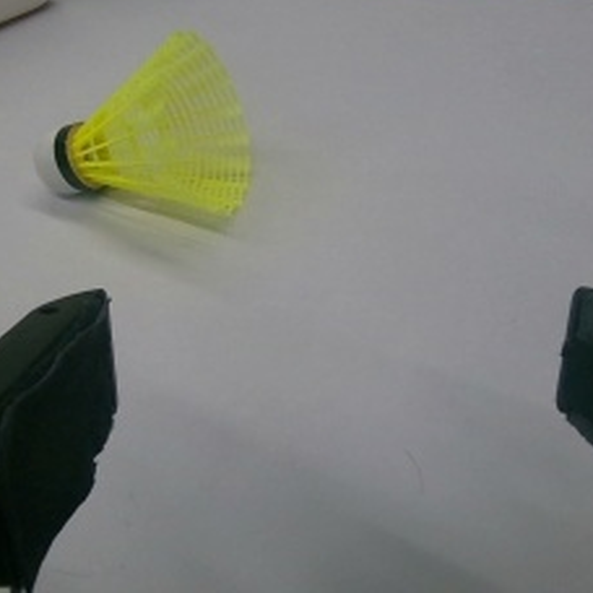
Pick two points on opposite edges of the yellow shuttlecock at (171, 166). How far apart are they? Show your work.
Actual span ≈ 5.3 cm
Endpoints: (114, 97), (208, 211)
Apparent span = sqrt((208 - 114)^2 + (211 - 97)^2) = 148 px
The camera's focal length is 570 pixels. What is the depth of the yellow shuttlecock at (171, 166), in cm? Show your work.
Distance = focal length * actual span / apparent span = 570 * 5.3 / 148 = 20.4 cm
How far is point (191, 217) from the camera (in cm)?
21.6
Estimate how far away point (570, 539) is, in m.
0.122
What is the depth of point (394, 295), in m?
0.180
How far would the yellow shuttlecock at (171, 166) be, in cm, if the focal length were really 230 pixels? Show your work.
Distance = focal length * actual span / apparent span = 230 * 5.3 / 148 = 8.2 cm
